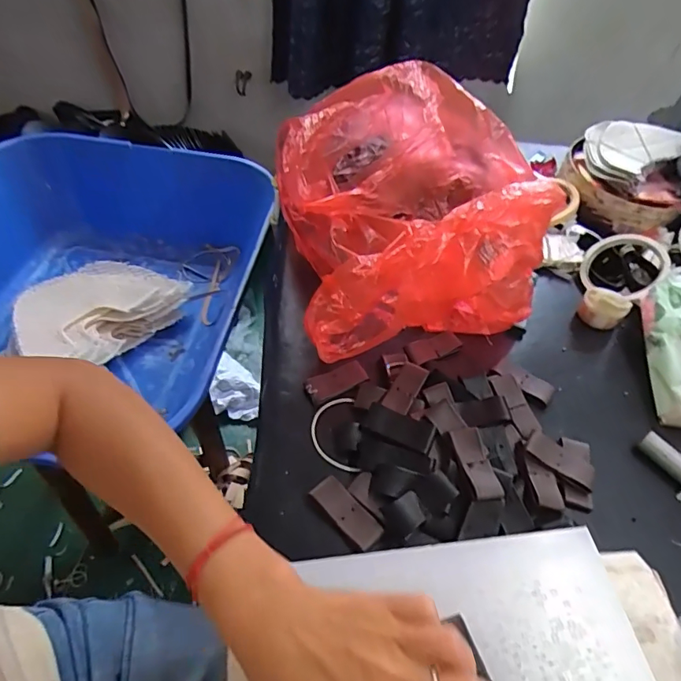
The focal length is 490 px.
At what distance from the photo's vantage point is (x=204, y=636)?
429 millimetres

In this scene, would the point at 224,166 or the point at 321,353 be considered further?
the point at 224,166

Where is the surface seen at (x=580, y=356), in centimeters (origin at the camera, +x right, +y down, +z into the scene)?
(26.2, 1.8, 53.4)

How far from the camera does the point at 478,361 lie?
52.4cm

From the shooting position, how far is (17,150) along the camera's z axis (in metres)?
0.91

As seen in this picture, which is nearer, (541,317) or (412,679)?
(412,679)

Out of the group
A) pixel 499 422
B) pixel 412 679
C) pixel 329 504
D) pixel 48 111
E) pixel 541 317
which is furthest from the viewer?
pixel 48 111

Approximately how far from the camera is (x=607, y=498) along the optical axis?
1.417 ft

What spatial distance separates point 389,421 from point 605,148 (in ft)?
1.74

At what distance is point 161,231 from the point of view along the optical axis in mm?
955

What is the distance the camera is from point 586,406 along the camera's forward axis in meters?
0.49

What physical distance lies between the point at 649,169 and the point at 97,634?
32.55 inches

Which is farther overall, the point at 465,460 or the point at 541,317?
the point at 541,317

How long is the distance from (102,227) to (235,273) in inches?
11.90

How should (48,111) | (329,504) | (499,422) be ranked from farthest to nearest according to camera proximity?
(48,111) → (499,422) → (329,504)

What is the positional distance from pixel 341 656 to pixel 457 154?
59.9 centimetres

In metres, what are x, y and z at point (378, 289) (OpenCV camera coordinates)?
(0.034, -0.045, 0.435)

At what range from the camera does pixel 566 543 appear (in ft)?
1.16

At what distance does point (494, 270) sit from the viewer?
0.39m

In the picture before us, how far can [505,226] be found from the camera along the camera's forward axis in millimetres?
415

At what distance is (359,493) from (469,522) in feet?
0.29

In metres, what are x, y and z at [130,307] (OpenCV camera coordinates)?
(-0.335, -0.053, 0.782)

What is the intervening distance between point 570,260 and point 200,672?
0.58 m
